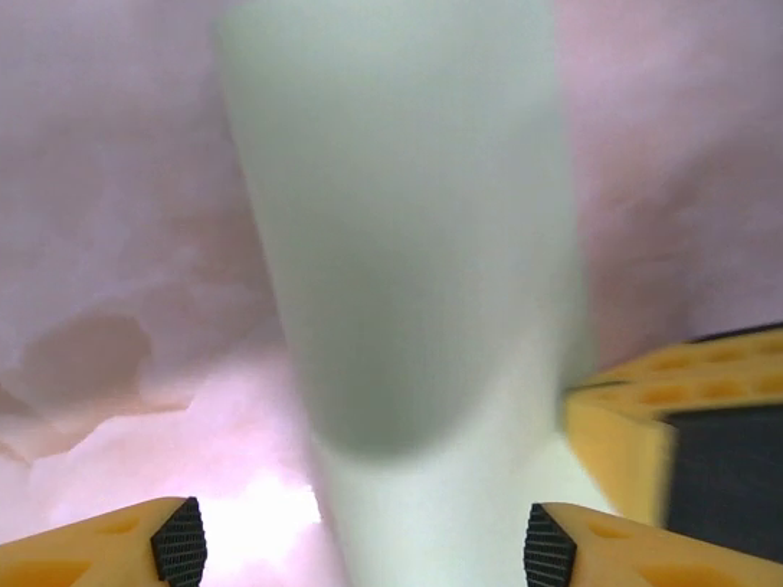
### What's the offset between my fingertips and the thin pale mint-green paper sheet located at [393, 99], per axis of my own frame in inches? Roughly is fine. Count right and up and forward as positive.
+0, +2, +3

